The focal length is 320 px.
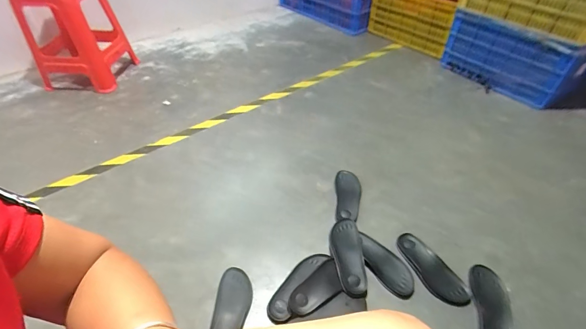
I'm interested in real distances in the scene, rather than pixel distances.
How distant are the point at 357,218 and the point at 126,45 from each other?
4.796 ft

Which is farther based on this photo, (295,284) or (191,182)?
(191,182)

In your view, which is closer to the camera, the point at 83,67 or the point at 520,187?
the point at 520,187

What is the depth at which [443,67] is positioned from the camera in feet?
5.234

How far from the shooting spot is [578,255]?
0.932 metres

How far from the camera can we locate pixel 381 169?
3.789ft

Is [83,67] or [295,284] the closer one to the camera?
[295,284]

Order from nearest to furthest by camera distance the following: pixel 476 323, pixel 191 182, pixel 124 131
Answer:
pixel 476 323 → pixel 191 182 → pixel 124 131

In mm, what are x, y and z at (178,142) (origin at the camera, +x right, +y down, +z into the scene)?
(-461, -89, 1278)

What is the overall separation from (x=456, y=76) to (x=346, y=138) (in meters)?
0.754

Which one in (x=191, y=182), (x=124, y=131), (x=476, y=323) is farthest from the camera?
(x=124, y=131)

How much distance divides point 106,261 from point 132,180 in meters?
0.921

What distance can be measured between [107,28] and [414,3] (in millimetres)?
1598

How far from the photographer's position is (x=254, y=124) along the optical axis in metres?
1.328

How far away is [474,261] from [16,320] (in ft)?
3.255

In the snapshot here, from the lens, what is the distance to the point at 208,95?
5.102ft

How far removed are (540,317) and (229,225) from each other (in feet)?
2.903

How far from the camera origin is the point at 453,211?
1014mm

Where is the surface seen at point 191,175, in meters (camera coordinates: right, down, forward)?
(-0.367, 0.039, 1.152)

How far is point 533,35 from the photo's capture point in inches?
51.27

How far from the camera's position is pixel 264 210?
3.457 feet

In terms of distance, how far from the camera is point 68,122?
4.504ft

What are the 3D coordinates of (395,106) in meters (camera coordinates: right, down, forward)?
(0.472, -0.266, 1.456)
